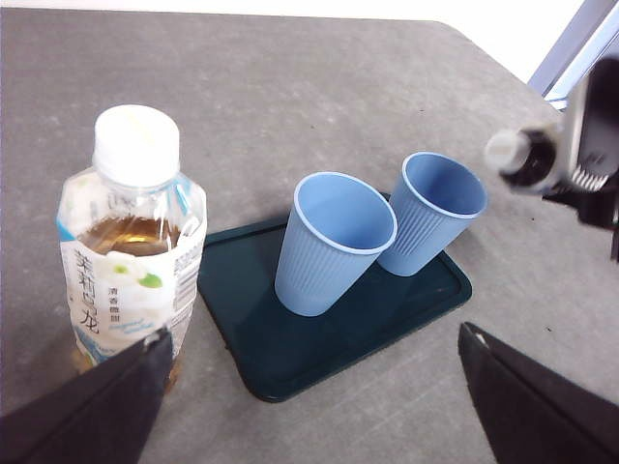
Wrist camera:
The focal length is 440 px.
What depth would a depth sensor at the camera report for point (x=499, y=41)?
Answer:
1.257 m
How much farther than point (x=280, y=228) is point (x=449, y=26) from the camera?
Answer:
0.602 m
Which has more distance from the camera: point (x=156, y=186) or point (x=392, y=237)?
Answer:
point (x=392, y=237)
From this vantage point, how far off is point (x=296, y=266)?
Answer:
0.339 m
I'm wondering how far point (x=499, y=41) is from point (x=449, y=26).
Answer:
0.294 m
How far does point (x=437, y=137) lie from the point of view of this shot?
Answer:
0.681 m
